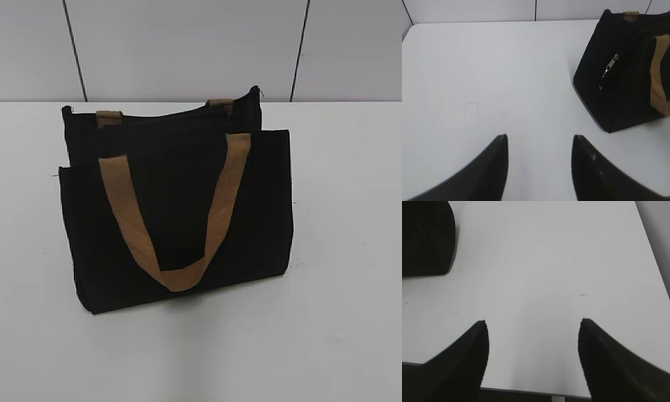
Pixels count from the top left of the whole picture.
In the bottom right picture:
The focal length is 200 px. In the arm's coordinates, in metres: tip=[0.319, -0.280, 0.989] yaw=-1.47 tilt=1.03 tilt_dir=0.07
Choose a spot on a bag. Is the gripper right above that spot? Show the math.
Bag: at (425, 238)
Where the gripper would land: (524, 393)
Error right in the image ≈ -0.163 m
Error up in the image ≈ 0.211 m
Image right, in the arm's axes = (cos(yaw), sin(yaw)) = (cos(-1.47), sin(-1.47)) = (0.101, -0.995)
Image up, in the arm's axes = (-sin(yaw), cos(yaw)) = (0.995, 0.101)
Move = error right × image right + error up × image up = -0.163 × (0.101, -0.995) + 0.211 × (0.995, 0.101) = (0.193, 0.183) m
New position = tip + move = (0.319, -0.280) + (0.193, 0.183) = (0.512, -0.097) m
Length of the move = √(0.193² + 0.183²) = 0.266 m
Lined up (within 0.02 m)? 0.266 ≥ 0.02, so no
